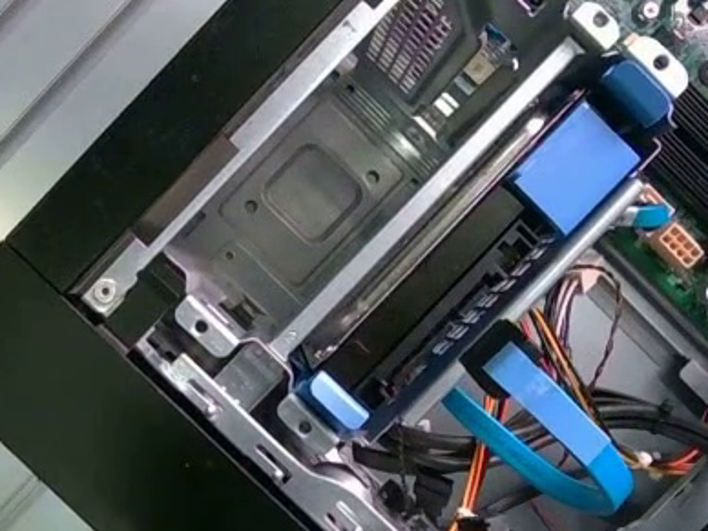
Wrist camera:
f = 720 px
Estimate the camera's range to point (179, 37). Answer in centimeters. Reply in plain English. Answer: The depth at point (179, 37) is 34.2 centimeters.
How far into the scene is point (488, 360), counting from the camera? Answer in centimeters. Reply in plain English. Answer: The distance from the camera to point (488, 360) is 15.0 centimeters.
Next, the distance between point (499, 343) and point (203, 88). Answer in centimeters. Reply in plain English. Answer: Point (499, 343) and point (203, 88) are 8.7 centimeters apart.
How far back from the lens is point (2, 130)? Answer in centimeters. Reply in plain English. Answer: Measured from the camera, point (2, 130) is 33.3 centimeters away.
